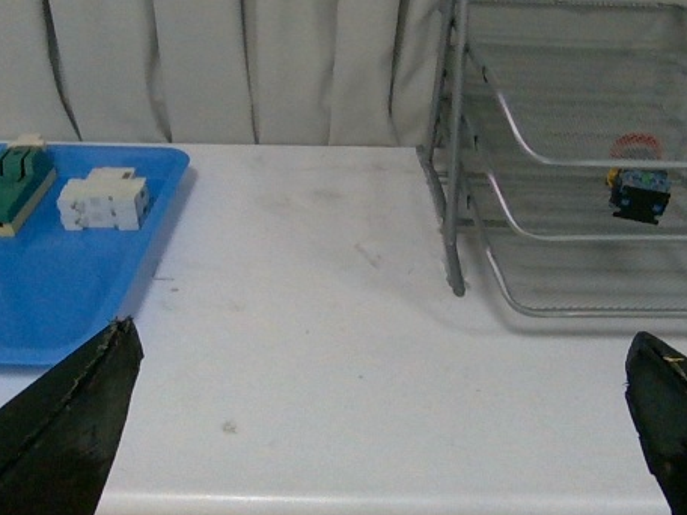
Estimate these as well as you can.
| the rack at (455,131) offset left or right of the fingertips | 10 cm right |
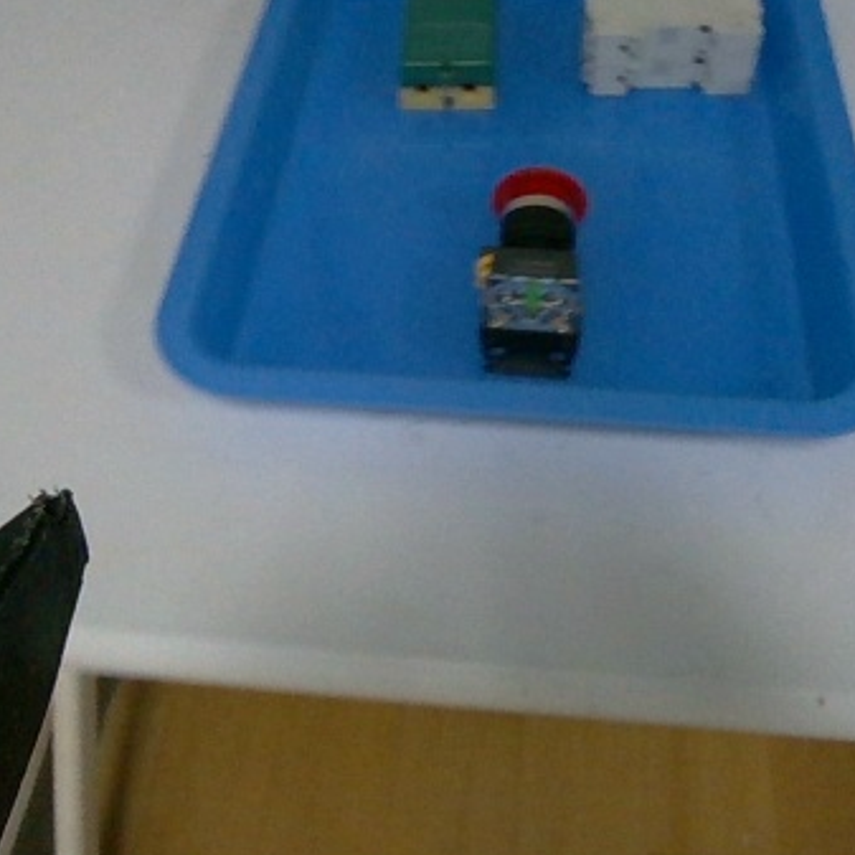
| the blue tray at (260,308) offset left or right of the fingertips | 6 cm left |
